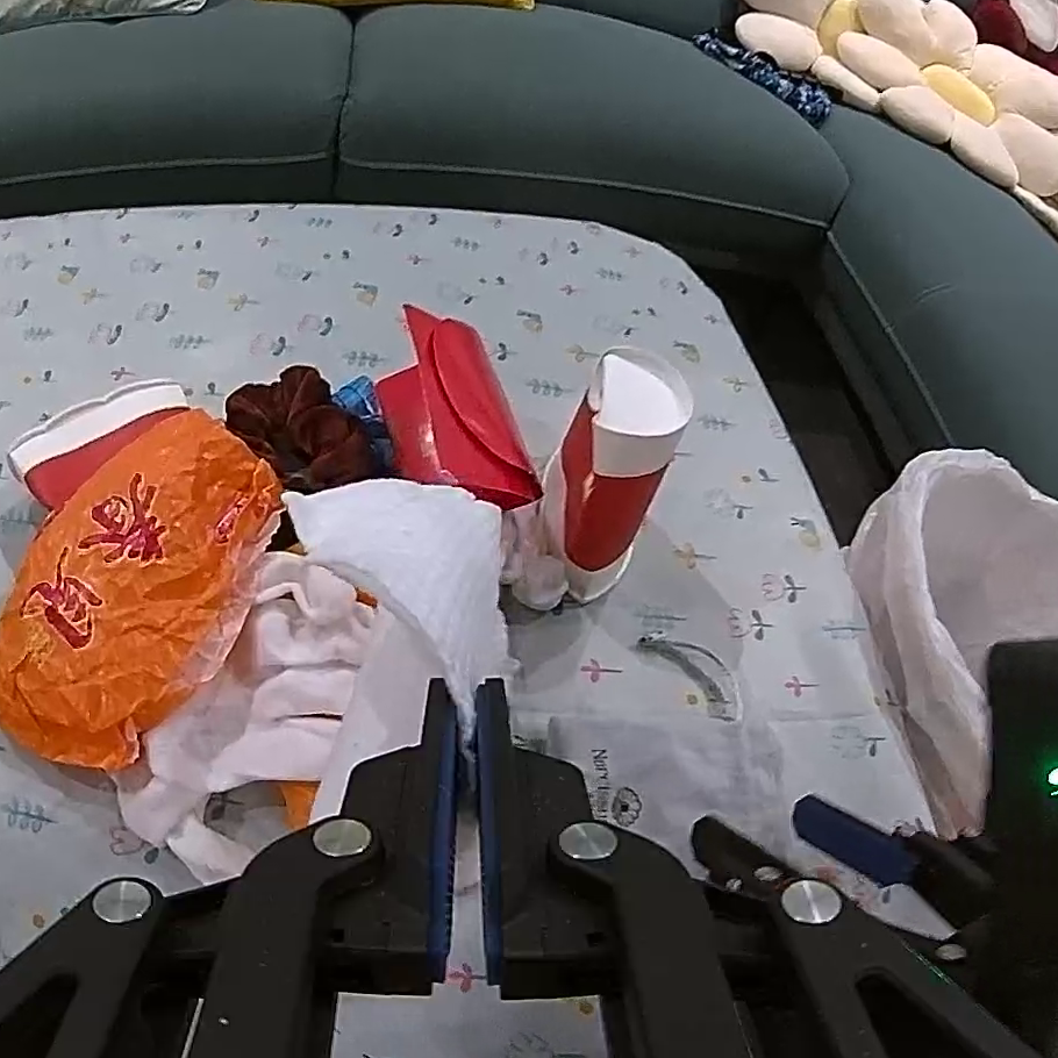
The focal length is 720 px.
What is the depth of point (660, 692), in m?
0.280
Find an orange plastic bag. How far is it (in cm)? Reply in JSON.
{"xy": [130, 593], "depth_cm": 21.9}
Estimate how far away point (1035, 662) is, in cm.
10.9
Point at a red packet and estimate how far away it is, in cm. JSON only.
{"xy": [448, 415], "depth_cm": 26.0}
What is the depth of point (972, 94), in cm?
95.1
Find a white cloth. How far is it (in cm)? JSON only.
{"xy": [266, 720], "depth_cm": 23.0}
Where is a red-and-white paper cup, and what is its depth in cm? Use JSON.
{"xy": [602, 478], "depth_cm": 25.8}
